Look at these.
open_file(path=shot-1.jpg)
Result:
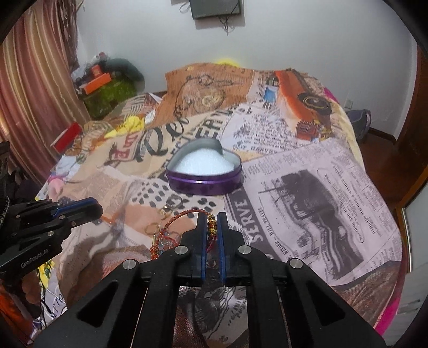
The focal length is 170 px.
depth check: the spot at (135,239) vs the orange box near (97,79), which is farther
the orange box near (97,79)
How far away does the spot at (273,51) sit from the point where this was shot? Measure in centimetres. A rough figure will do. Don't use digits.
ninety-nine centimetres
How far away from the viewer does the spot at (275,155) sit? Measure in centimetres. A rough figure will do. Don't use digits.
twenty-six centimetres
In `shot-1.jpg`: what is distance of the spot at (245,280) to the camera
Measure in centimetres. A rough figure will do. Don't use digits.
six centimetres
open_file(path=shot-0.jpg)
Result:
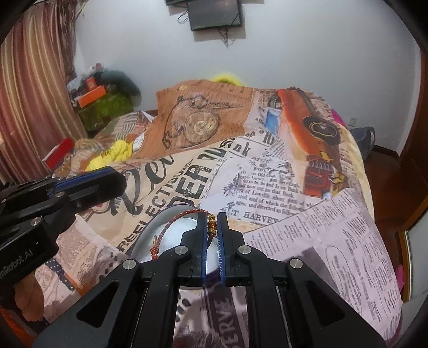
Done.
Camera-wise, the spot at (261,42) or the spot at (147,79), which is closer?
the spot at (261,42)
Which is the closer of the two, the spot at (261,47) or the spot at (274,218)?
the spot at (274,218)
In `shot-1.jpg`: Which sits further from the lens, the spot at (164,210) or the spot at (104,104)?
the spot at (104,104)
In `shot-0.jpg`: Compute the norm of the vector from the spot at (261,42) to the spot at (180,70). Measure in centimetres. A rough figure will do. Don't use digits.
seventy-three centimetres
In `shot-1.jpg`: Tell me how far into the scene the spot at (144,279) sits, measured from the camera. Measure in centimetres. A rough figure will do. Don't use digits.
six centimetres
